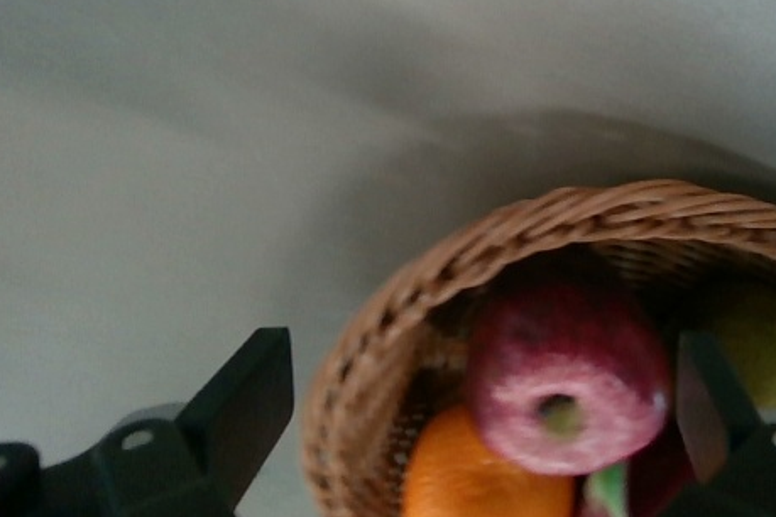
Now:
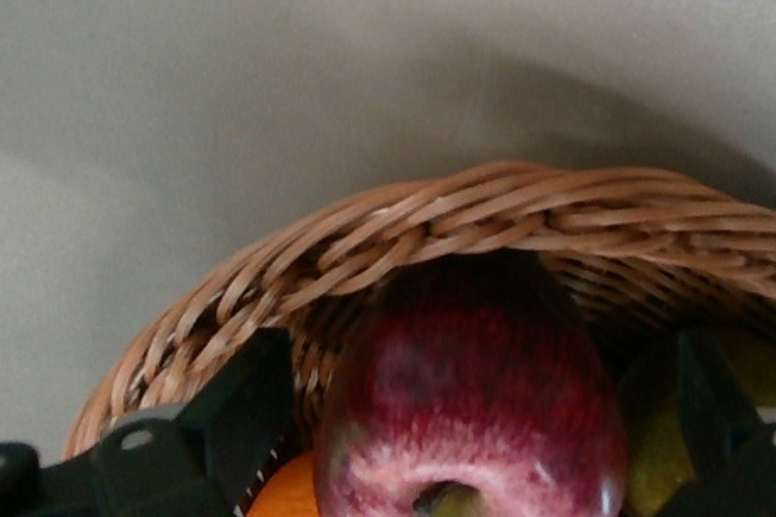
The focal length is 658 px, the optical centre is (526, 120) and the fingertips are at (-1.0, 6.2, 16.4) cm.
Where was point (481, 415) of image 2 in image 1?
[570, 349]
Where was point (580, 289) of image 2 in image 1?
[626, 266]
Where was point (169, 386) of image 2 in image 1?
[365, 362]
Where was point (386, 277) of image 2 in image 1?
[498, 272]
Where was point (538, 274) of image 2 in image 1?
[595, 259]
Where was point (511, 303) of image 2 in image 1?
[580, 279]
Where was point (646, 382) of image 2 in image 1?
[682, 326]
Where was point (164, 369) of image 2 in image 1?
[361, 351]
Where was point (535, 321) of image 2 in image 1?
[596, 289]
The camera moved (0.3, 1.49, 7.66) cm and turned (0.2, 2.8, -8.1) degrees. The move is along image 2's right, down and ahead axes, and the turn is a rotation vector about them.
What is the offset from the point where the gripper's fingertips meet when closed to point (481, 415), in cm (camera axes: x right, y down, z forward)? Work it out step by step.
Match in image 1: (570, 349)
Lens distortion: small
With the camera's turn undone = (570, 349) rotated by (-0.2, -2.8, 8.1) degrees = (505, 353)
Disparity in y = 353 - 415 = -62 px
Pixels from centre = 353 - 120 = 233 px
Depth = (focal length * move down - pixels from centre * move ahead) / disparity = (658 * 1.49 - 233 * 7.66) / (-62) = (980.42 - 1784.78) / (-62) = -804.36 / (-62) = 13.0 cm
Right of the camera = (x - centre x) * depth / focal length = (481 - 526) * 13.0 / 658 = -0.9 cm
Down from the camera = (y - centre y) * depth / focal length = (415 - 120) * 13.0 / 658 = 5.8 cm
Offset = (right, down, depth) - fingertips = (-0.9, 5.8, 13.0) - (-1.0, 6.2, 16.4) = (0.1, -0.4, -3.4) cm
Between the fingers? maybe
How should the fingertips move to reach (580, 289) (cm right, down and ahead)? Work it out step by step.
Match in image 1: (626, 266)
Lens distortion: small
With the camera's turn undone = (626, 266) rotated by (-0.2, -2.8, 8.1) degrees = (572, 278)
Disparity in y = 278 - 289 = -11 px
Pixels from centre = 278 - 120 = 158 px
Depth = (focal length * move down - pixels from centre * move ahead) / disparity = (658 * 1.49 - 158 * 7.66) / (-11) = (980.42 - 1210.28) / (-11) = -229.86 / (-11) = 20.9 cm
Right of the camera = (x - centre x) * depth / focal length = (580 - 526) * 20.9 / 658 = 1.7 cm
Down from the camera = (y - centre y) * depth / focal length = (289 - 120) * 20.9 / 658 = 5.4 cm
Offset = (right, down, depth) - fingertips = (1.7, 5.4, 20.9) - (-1.0, 6.2, 16.4) = (2.7, -0.8, 4.5) cm
Between the fingers? no
